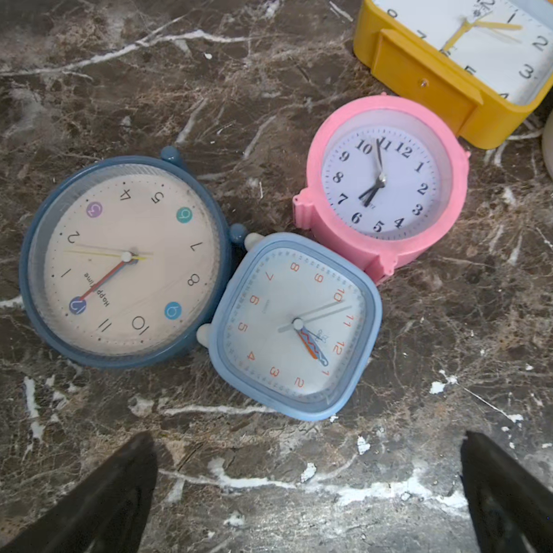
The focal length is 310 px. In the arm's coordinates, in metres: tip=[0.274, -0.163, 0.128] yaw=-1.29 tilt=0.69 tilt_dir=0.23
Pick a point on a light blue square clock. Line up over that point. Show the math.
Light blue square clock: at (294, 327)
Spot straight below the gripper: (302, 405)
Gap right in the picture ≈ -0.006 m
Gap up in the picture ≈ 0.041 m
Picture right, in the arm's axes = (cos(yaw), sin(yaw)) = (cos(-1.29), sin(-1.29)) = (0.277, -0.961)
Picture up, in the arm's axes = (-sin(yaw), cos(yaw)) = (0.961, 0.277)
Move = gap right × picture right + gap up × picture up = -0.006 × (0.277, -0.961) + 0.041 × (0.961, 0.277) = (0.038, 0.017) m
Goal = tip + move = (0.274, -0.163) + (0.038, 0.017) = (0.312, -0.146) m
Distance to move = √(0.038² + 0.017²) = 0.042 m
Lined up to begin with (within 0.02 m)? 0.042 ≥ 0.02, so no
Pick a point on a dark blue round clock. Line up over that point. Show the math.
Dark blue round clock: at (123, 263)
Spot straight below the gripper: (302, 405)
Gap right in the picture ≈ -0.112 m
Gap up in the picture ≈ 0.078 m
Picture right, in the arm's axes = (cos(yaw), sin(yaw)) = (cos(-1.29), sin(-1.29)) = (0.277, -0.961)
Picture up, in the arm's axes = (-sin(yaw), cos(yaw)) = (0.961, 0.277)
Move = gap right × picture right + gap up × picture up = -0.112 × (0.277, -0.961) + 0.078 × (0.961, 0.277) = (0.044, 0.129) m
Goal = tip + move = (0.274, -0.163) + (0.044, 0.129) = (0.318, -0.034) m
Distance to move = √(0.044² + 0.129²) = 0.136 m
Lined up to begin with (within 0.02 m)? 0.136 ≥ 0.02, so no
